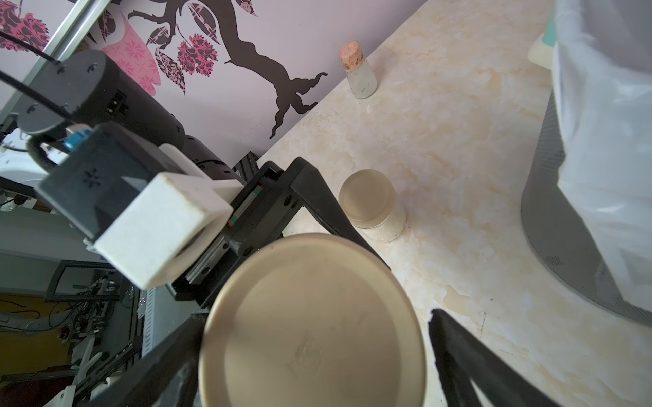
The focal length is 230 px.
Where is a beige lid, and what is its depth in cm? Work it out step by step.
Location: (313, 332)
Edge pixels: (207, 320), (417, 320)
Apparent size = 417 − 207 = 210 px
True size ≈ 7.9 cm
Depth = focal length × true size / apparent size = 230 × 7.9 / 210 = 8.7 cm
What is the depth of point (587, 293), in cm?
25.4
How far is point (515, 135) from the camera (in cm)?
36.9
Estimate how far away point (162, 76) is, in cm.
52.7
